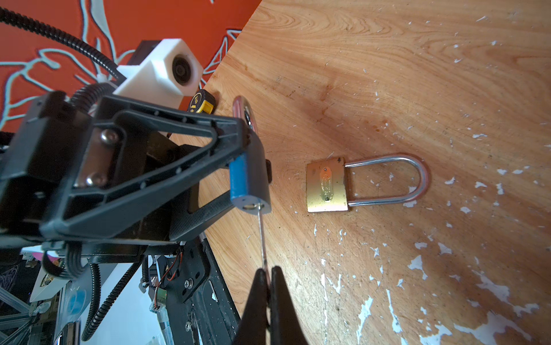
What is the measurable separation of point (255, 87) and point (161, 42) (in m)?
0.237

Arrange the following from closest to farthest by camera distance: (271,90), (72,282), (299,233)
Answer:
(299,233), (271,90), (72,282)

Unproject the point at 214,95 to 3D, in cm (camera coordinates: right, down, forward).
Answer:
(-12.7, -15.4, 44.8)

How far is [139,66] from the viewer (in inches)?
5.48

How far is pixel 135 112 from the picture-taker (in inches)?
3.72

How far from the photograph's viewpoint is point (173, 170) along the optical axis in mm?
85

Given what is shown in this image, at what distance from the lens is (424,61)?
215mm

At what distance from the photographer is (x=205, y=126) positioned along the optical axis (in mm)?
90

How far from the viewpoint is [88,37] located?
14.89 inches

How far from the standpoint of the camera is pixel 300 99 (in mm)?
299

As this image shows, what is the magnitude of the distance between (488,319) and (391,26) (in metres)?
0.297

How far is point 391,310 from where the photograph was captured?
0.546 ft

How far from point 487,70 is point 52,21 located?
63.5cm

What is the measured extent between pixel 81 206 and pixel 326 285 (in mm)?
208

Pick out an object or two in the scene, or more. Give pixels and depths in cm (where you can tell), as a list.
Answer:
- blue padlock (243, 178): 8.3 cm
- brass padlock (326, 186): 21.6 cm
- thin key (261, 236)

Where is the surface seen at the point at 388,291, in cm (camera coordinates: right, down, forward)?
(10.6, 10.4, 17.1)

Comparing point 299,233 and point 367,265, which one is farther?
point 299,233

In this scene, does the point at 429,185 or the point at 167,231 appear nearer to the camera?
the point at 167,231
